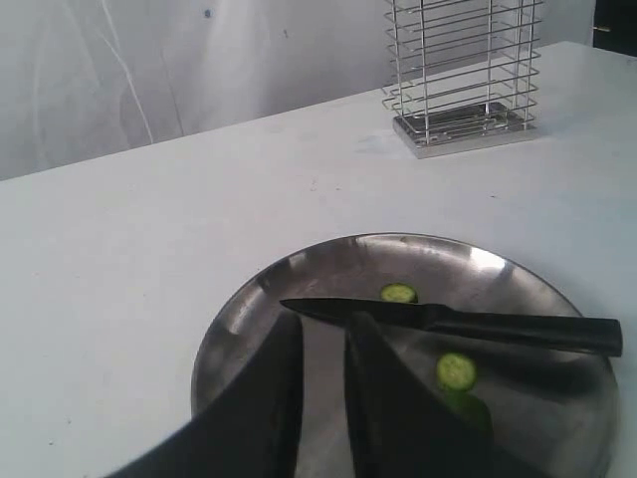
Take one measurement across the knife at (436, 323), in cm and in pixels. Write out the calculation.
Physical size ≈ 20.8 cm
Opposite edges: (294, 311), (622, 339)
Apparent size = √((622 - 294)² + (339 - 311)²) = 329 px
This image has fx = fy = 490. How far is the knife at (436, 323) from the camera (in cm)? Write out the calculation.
Depth = focal length · physical size / apparent size = 490 · 20.8 / 329 = 31.0 cm
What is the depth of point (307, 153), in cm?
64.3
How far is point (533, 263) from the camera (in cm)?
39.1
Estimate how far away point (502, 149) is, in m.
0.59
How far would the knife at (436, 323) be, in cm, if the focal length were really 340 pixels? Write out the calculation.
Depth = focal length · physical size / apparent size = 340 · 20.8 / 329 = 21.5 cm
